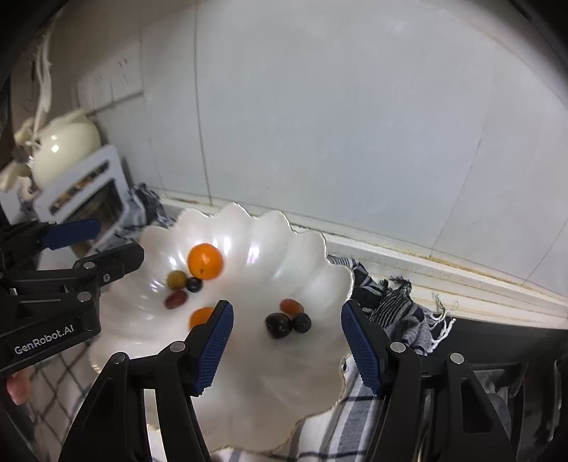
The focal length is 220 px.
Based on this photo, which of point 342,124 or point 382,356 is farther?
point 342,124

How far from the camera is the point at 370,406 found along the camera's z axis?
6.49 inches

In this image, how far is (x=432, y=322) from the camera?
0.230 meters

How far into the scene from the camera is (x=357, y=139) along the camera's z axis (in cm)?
20.2

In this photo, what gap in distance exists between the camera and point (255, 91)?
19.4 cm

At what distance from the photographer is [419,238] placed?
10.07 inches

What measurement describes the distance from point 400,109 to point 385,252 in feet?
0.600

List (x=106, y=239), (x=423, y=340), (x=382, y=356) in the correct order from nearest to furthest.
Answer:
(x=382, y=356), (x=423, y=340), (x=106, y=239)

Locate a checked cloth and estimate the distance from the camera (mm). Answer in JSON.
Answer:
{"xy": [398, 313], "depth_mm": 210}

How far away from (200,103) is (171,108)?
2.06 inches

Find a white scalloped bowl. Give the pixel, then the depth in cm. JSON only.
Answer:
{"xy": [284, 384], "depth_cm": 18.1}

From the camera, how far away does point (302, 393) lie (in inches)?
6.20

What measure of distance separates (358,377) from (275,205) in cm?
23.5

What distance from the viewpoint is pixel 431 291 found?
0.280m

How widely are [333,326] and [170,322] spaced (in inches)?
7.30

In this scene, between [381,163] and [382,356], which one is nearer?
[382,356]

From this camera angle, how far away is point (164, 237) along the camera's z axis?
255 mm

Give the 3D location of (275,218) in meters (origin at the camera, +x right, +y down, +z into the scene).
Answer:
(-0.016, -0.034, 0.279)

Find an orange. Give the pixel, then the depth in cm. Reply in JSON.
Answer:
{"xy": [205, 260], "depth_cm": 24.9}

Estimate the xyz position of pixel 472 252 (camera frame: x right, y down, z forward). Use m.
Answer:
(0.269, 0.012, 0.234)
